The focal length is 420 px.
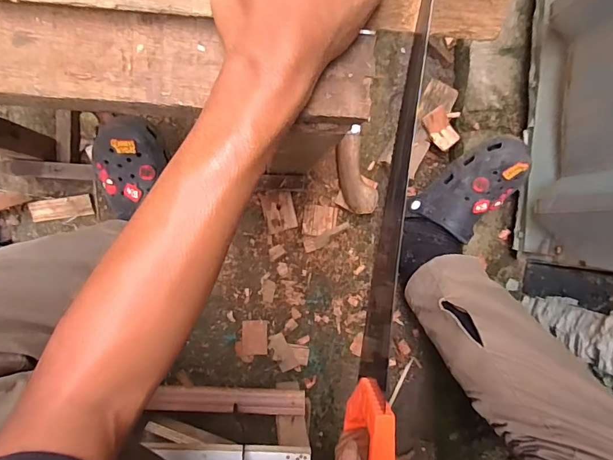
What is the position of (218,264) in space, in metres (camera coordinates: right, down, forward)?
(-0.057, 0.023, 0.269)

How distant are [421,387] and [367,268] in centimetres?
24.4

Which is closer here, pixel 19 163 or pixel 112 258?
pixel 112 258

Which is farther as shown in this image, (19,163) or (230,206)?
(19,163)

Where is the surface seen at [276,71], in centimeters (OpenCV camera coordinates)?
(-1.8, -9.1, 26.0)

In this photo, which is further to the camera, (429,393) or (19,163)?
(429,393)

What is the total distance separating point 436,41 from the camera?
76.7cm

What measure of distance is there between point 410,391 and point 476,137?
458mm

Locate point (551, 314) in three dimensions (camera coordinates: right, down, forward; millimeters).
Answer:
(345, 123, 609)

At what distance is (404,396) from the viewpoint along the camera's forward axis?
0.78 metres

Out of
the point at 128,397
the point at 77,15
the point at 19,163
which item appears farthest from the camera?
the point at 19,163

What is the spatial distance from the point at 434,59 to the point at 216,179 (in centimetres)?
62.9

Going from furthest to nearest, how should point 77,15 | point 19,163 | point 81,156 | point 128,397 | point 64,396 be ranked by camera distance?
1. point 81,156
2. point 19,163
3. point 77,15
4. point 128,397
5. point 64,396

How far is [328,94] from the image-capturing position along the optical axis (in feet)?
1.02

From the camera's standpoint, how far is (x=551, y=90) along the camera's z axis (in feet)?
2.11

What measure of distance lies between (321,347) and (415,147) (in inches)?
14.83

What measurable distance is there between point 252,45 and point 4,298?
0.840 ft

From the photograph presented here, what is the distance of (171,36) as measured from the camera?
0.30 metres

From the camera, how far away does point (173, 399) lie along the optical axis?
2.027 feet

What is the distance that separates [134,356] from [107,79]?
0.19m

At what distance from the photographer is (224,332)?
0.72m

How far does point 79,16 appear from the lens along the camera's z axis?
0.29 meters

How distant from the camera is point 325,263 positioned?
747 millimetres
